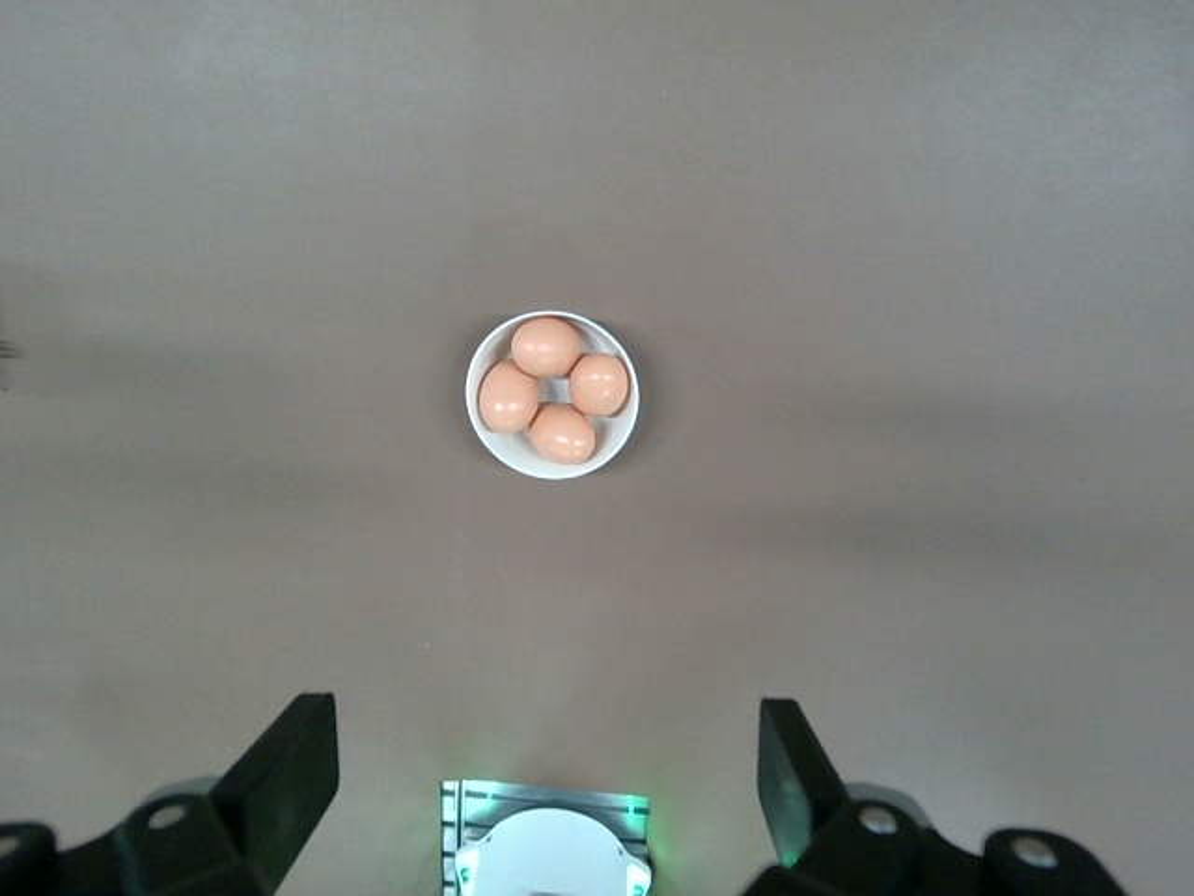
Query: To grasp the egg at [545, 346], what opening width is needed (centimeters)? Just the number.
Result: 4.7
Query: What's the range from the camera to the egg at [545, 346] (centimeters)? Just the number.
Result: 47.9
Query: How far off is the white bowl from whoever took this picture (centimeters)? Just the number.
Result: 51.5
